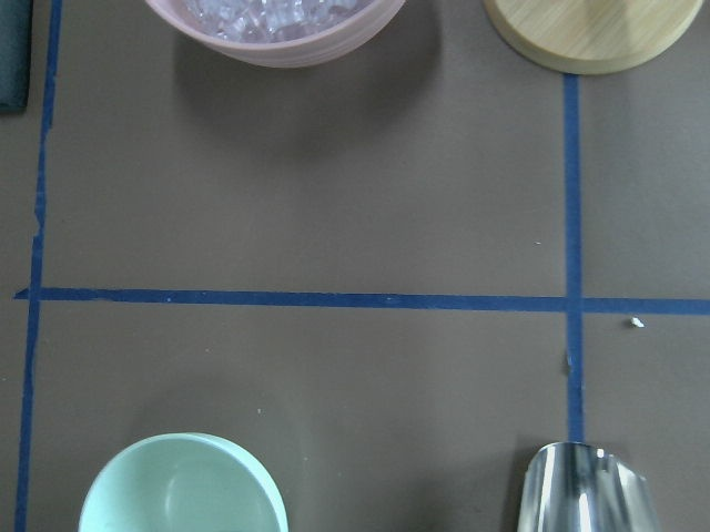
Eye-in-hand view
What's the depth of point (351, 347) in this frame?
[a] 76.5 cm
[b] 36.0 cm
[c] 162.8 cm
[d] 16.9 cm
[b] 36.0 cm

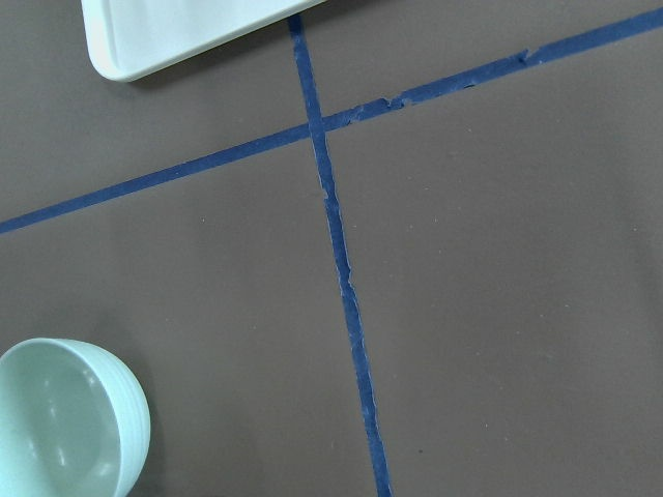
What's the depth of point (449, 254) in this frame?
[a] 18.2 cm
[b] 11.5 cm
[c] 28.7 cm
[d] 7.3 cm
[c] 28.7 cm

